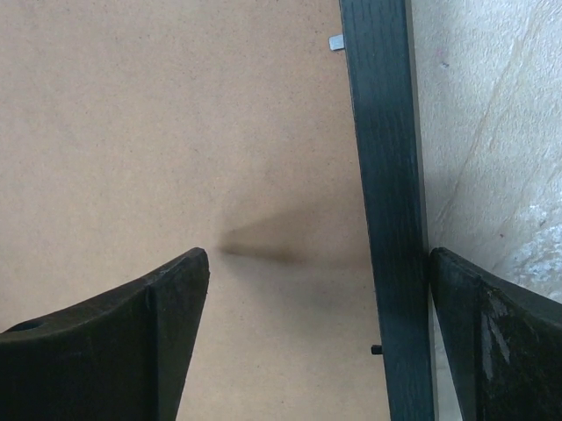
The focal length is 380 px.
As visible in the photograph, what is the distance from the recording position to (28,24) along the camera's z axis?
0.544ft

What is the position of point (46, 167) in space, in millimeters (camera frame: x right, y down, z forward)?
(-109, -20, 189)

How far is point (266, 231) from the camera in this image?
0.153 metres

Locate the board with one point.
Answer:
(118,132)

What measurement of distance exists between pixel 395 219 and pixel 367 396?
0.090 meters

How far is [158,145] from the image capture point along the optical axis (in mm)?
159

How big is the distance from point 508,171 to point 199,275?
116mm

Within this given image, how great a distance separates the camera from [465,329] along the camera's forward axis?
106 millimetres

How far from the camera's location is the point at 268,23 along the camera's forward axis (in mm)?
126

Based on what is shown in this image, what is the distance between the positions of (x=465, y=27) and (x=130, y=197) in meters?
0.147

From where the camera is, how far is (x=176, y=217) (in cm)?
16.8

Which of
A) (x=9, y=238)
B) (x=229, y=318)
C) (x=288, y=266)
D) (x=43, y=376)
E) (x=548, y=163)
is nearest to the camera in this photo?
(x=43, y=376)

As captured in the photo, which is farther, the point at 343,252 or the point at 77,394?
the point at 343,252

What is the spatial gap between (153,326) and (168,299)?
11 mm

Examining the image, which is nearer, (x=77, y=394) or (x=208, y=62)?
(x=77, y=394)

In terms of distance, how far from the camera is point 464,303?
0.107m

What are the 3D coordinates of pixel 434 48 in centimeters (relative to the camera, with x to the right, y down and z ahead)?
(5.1, -5.4, 12.2)

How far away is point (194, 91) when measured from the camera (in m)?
0.144
